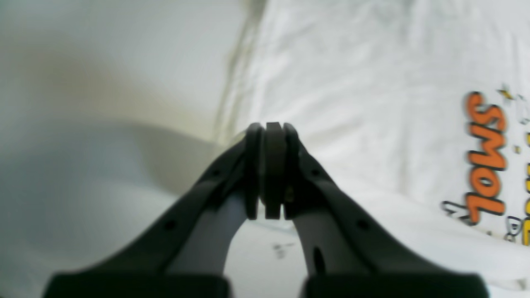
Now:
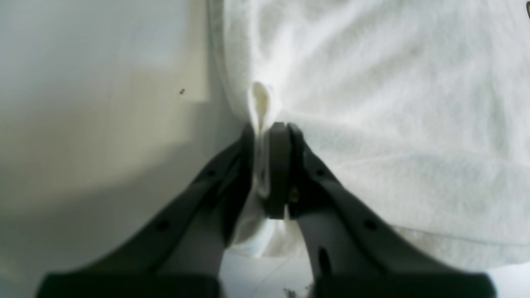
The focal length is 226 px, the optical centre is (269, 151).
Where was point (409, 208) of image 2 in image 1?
hidden
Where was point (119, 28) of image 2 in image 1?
[196, 88]
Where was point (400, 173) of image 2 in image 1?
hidden
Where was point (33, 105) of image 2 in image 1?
[140, 122]
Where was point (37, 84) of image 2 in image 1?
[144, 111]
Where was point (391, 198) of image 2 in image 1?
hidden
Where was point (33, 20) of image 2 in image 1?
[148, 74]
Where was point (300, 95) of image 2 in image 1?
hidden
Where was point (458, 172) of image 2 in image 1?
[373, 201]
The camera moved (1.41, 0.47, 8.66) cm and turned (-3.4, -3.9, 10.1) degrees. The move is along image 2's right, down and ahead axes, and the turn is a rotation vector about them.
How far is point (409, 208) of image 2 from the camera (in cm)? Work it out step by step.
Same point in image 1: hidden, so can't triangulate
Depth ≈ 12.3 cm
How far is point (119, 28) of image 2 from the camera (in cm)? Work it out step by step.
Same point in image 1: (196, 88)
Lens distortion: small
With the camera's turn undone = (196, 88) rotated by (3.4, 3.9, -10.1) degrees = (201, 87)
Parallax in x = 201 − 119 = 82 px
Pixels from centre = 201 − 269 = -68 px
Depth = (focal length × move right − pixels from centre × move ahead) / parallax = (226 × 1.41 − (-68) × 8.66) / 82 = (318.66 − (-588.88)) / 82 = 907.54 / 82 = 11.1 cm
